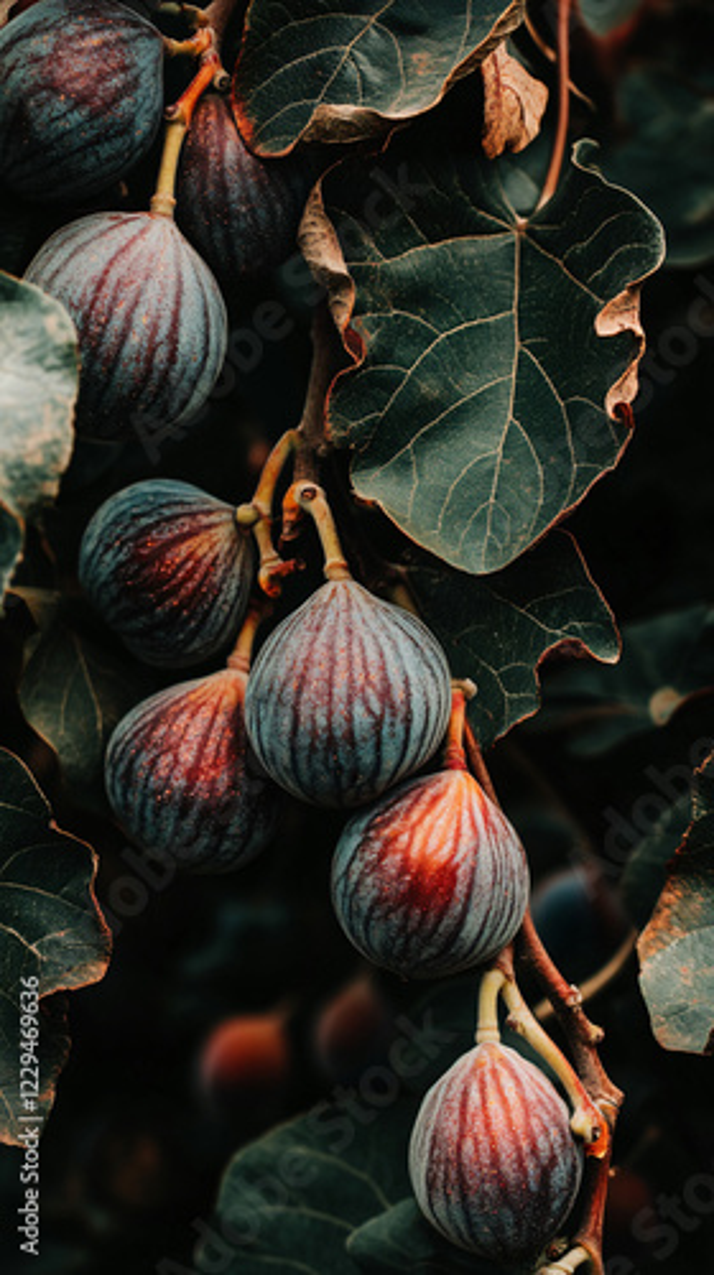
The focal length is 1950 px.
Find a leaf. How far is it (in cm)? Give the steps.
Position in the image: (480, 345)
Endpoints: (470, 156), (495, 569)
Span in pixels = √((495 - 470)² + (569 - 156)²) = 414 px
Actual span ≈ 9.9 cm
Distance = focal length · actual span / span in pixels = 1950 · 9.9 / 414 = 46.6 cm
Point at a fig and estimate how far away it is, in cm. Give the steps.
Position in the image: (136, 322)
Endpoints: (105, 212), (164, 434)
Span in pixels = √((164 - 105)² + (434 - 212)²) = 230 px
Actual span ≈ 5.2 cm
Distance = focal length · actual span / span in pixels = 1950 · 5.2 / 230 = 44.1 cm
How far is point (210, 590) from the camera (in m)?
0.465
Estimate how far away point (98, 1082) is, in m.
0.621
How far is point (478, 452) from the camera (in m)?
0.464
